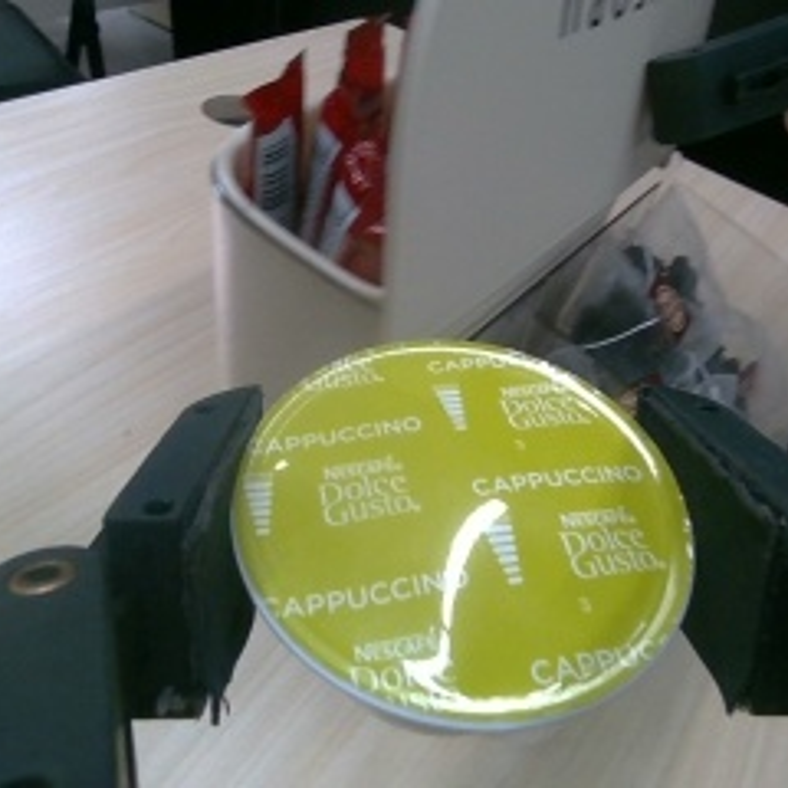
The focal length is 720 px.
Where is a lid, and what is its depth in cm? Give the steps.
Pixel: (461, 523)
Edges: (234, 535), (687, 535)
Size in pixels = 687 - 234 = 453 px
Actual size ~ 5.1 cm
Depth = focal length * actual size / size in pixels = 720 * 5.1 / 453 = 8.1 cm
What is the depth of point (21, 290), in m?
0.338
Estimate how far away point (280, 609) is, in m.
0.074
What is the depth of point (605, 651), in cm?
7.2
